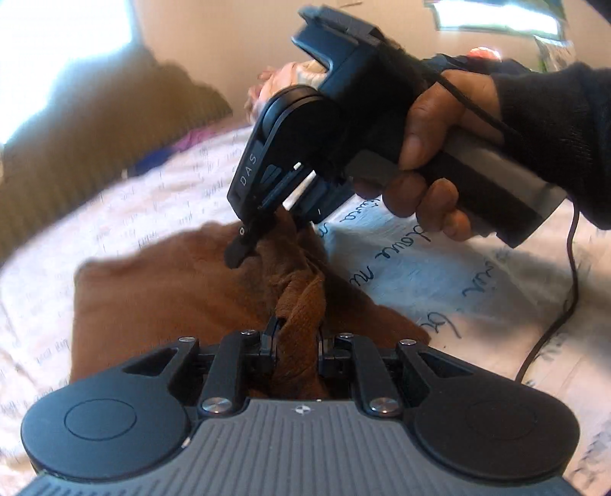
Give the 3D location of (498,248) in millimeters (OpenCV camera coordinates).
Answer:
(152, -7, 181)

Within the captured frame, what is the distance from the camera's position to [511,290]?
0.150 meters

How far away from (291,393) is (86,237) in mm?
565

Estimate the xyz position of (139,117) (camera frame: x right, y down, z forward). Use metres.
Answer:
(-0.896, -0.781, 1.261)

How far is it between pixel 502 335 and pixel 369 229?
0.141 meters

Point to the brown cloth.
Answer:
(160, 297)

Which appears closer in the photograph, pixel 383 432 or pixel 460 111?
pixel 383 432

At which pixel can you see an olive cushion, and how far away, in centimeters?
(95, 145), 102.5 centimeters

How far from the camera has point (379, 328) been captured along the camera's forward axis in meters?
0.151

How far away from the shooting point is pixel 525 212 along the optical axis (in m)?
0.097

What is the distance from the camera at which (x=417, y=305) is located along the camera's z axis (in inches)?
6.57

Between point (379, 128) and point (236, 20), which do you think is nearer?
point (379, 128)

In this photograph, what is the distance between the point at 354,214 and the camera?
0.263 m

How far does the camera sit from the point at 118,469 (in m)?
0.034

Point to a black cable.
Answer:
(575, 289)

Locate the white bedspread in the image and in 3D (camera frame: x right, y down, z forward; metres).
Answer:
[439, 267], at (0.098, 0.007, 0.184)

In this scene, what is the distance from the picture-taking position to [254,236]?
0.180 m

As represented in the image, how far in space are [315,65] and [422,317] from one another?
89.0 cm

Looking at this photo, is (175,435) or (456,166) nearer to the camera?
(175,435)

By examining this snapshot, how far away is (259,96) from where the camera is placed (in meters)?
0.995

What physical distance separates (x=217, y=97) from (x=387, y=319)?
7.433 feet
